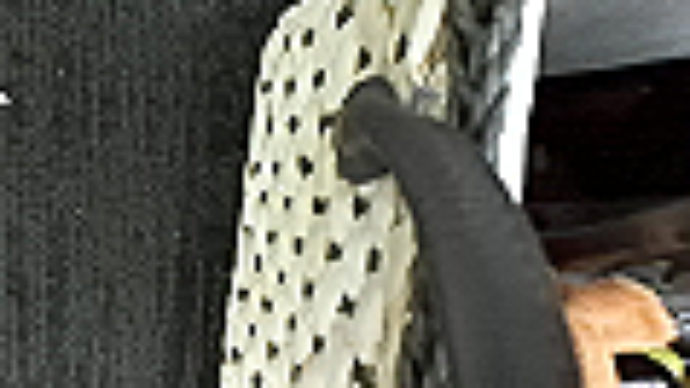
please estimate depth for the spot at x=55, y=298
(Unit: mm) Around 254 mm.
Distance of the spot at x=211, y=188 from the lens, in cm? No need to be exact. 28 cm.
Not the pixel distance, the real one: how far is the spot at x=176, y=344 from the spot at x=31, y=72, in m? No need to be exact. My estimate is 0.16 m.
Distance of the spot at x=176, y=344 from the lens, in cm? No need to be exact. Roughly 29 cm from the viewpoint.
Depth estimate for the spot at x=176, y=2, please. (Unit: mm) Maybe 262 mm.
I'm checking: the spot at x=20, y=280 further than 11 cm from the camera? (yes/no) yes
